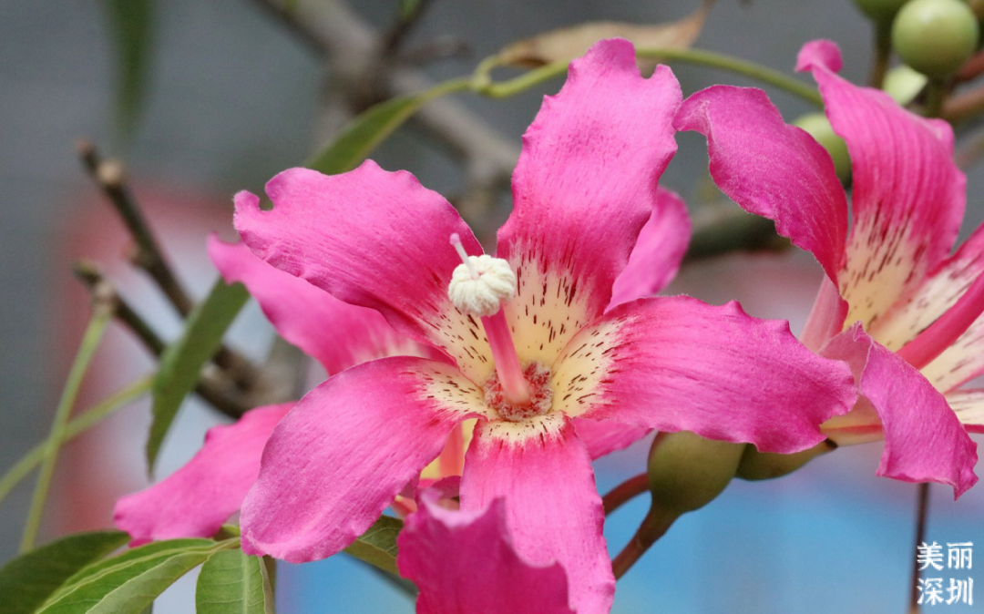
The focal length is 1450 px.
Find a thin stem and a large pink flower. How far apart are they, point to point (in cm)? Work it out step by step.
Thin stem: at (650, 54), depth ≈ 36.5 cm
Large pink flower: at (334, 354), depth ≈ 32.2 cm
Difference across the image ≈ 10.5 cm
Depth difference = 36.5 − 32.2 = 4.3 cm
Distance = √(difference across the image² + depth difference²) = √(10.5² + 4.3²) = 11.3 cm
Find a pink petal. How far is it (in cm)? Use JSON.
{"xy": [587, 190], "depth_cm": 28.4}
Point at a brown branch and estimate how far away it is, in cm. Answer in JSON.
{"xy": [151, 249], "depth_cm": 43.5}
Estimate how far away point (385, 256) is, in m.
0.284
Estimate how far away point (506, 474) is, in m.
0.268
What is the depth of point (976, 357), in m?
0.309
